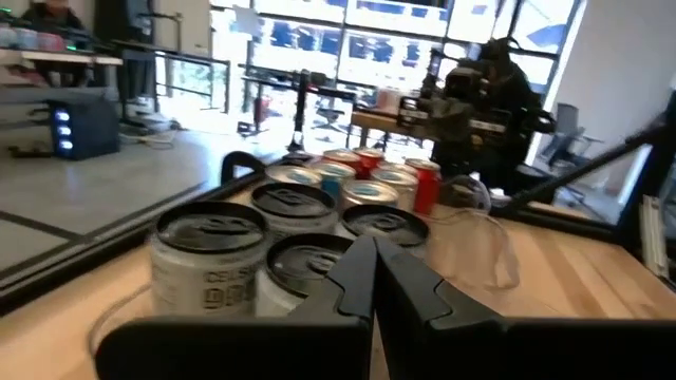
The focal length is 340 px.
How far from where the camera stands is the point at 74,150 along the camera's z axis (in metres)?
2.623

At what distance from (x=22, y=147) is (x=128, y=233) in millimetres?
3196

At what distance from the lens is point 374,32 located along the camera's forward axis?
3.496m

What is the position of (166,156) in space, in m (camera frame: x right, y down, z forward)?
(-1.494, -0.313, 2.904)

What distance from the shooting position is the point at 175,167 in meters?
2.744

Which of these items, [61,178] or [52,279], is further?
[61,178]

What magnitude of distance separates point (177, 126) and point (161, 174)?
4.754 feet

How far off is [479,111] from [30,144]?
3495 millimetres

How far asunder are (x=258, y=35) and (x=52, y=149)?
2207 millimetres

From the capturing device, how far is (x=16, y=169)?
90.35 inches

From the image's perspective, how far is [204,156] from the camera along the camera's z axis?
3046 mm

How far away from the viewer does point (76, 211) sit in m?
1.929

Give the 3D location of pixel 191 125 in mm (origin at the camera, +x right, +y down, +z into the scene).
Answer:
(-1701, -776, 3870)

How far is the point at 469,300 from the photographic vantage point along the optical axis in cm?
6.5

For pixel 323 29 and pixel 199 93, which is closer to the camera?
pixel 323 29

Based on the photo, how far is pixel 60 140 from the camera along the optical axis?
8.598 feet

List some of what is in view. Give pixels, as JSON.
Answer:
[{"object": "grey cans", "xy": [248, 248]}]

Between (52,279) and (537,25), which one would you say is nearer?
(52,279)
